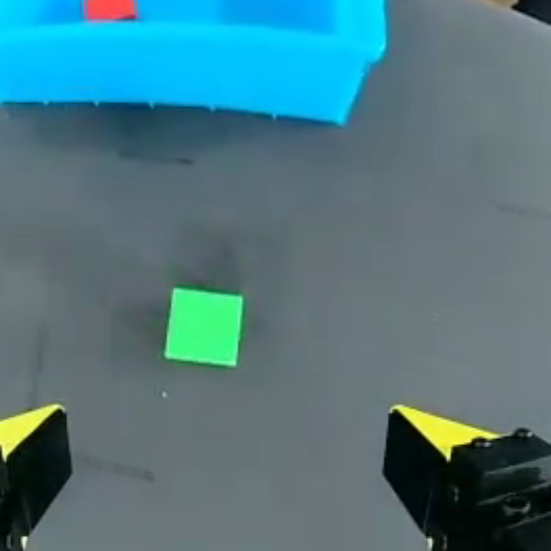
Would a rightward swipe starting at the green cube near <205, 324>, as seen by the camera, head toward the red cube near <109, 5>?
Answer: no
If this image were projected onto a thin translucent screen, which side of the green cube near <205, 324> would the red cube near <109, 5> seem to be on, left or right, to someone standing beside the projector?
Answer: left
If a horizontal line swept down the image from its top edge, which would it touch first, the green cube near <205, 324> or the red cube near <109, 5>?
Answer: the red cube
